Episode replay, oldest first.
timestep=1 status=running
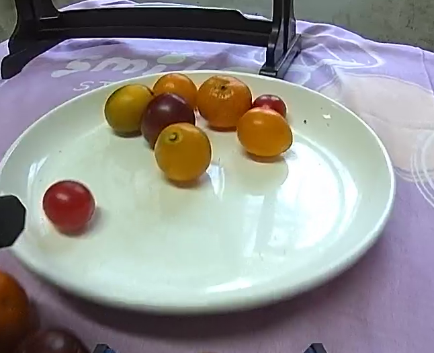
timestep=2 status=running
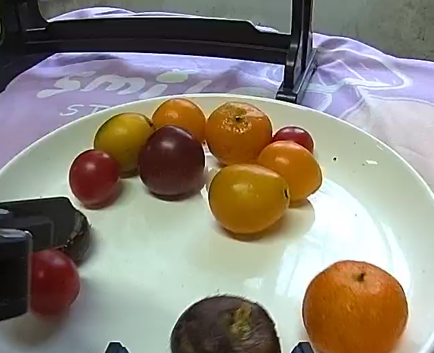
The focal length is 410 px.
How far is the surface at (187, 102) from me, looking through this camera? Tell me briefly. Looks like 280 millimeters.
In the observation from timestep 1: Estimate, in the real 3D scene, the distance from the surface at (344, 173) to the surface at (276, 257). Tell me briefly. Straight line: 93 millimeters.
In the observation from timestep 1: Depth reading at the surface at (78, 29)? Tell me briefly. That's 503 millimeters.
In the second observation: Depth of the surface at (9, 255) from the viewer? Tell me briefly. I'd estimate 83 millimeters.
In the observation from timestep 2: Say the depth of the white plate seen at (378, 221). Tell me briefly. The white plate seen at (378, 221) sits about 227 millimeters away.
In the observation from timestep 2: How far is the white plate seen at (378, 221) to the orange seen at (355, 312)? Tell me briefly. I'd say 99 millimeters.
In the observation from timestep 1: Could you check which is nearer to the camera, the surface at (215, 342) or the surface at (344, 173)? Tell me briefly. Should be the surface at (215, 342).
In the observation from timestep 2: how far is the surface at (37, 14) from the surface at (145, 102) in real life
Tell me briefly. Estimated: 301 millimeters.
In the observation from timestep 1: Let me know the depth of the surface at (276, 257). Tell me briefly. The depth is 219 millimeters.
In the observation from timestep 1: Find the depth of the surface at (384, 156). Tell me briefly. About 251 millimeters from the camera.
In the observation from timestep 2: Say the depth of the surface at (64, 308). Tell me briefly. 170 millimeters, roughly.
